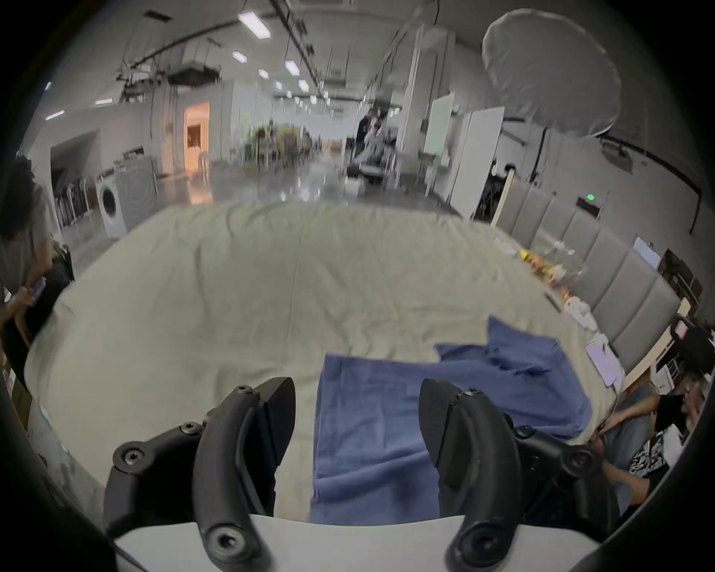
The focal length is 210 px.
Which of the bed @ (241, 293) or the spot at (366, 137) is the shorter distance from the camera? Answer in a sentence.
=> Of the bed @ (241, 293) and the spot at (366, 137), nearest the camera position is the bed @ (241, 293).
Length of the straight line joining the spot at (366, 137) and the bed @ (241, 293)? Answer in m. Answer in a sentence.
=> The vector from the spot at (366, 137) to the bed @ (241, 293) has a length of 3.970m.
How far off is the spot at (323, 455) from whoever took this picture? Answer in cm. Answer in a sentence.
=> The camera is separated from the spot at (323, 455) by 19.2cm.
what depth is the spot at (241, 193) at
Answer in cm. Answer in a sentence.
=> In this image, the depth of the spot at (241, 193) is roughly 273.4cm.
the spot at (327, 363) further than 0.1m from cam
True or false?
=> True.
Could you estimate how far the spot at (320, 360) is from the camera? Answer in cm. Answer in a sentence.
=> From where the picture was taken, the spot at (320, 360) is about 30.2cm away.
